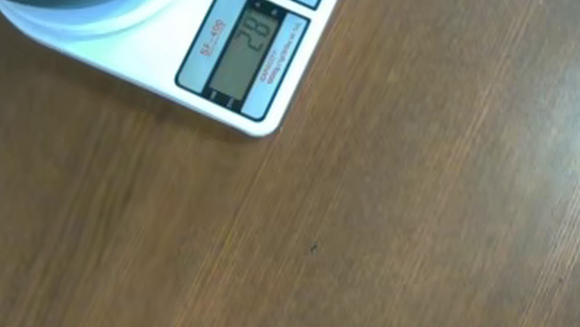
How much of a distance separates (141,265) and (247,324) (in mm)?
70

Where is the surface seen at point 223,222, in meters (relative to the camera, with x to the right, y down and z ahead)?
(-0.038, 0.034, 0.332)

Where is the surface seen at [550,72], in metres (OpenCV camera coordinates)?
(0.151, -0.052, 0.339)

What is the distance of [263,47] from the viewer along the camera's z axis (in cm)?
33.6

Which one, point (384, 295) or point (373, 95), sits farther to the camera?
point (373, 95)

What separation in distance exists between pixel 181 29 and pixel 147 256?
0.131m

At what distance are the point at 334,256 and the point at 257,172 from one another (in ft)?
0.215

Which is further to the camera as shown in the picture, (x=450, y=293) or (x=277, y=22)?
(x=277, y=22)

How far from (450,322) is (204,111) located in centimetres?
17.9

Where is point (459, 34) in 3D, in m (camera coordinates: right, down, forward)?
(0.100, -0.075, 0.348)

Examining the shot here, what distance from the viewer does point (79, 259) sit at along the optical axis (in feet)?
1.092

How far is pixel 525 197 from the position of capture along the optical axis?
32.3 cm

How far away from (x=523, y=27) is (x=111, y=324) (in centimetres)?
29.5

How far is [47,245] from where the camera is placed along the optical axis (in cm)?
33.6

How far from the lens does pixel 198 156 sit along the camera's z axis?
0.342 metres

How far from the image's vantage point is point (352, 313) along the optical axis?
12.40 inches

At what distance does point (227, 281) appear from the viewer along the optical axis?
32.4 centimetres

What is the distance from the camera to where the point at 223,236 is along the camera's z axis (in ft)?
1.083

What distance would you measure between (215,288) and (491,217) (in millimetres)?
160

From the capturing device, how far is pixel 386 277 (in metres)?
0.318
